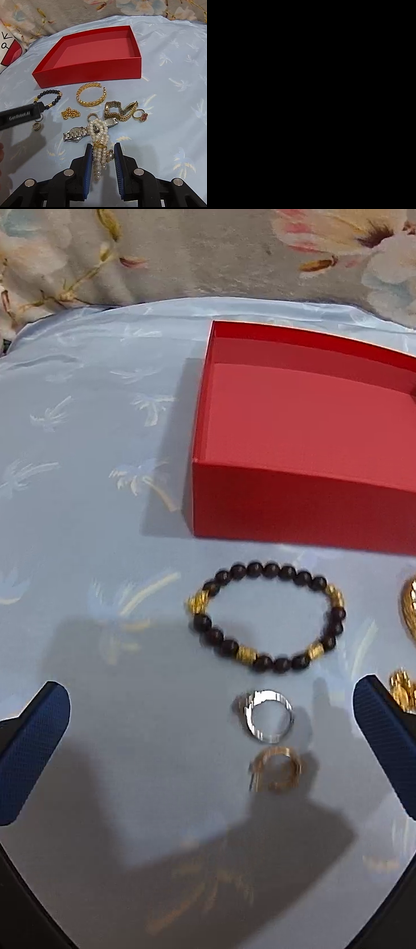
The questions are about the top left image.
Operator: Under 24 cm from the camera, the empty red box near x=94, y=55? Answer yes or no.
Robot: No
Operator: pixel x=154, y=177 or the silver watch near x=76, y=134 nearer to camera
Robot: Pixel x=154, y=177.
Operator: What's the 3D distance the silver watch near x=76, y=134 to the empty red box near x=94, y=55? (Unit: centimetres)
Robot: approx 25.1 cm
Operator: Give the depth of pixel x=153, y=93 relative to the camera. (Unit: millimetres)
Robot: Around 224 mm.
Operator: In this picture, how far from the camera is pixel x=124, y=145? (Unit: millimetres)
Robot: About 169 mm from the camera.
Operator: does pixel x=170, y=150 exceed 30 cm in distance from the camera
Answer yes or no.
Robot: No
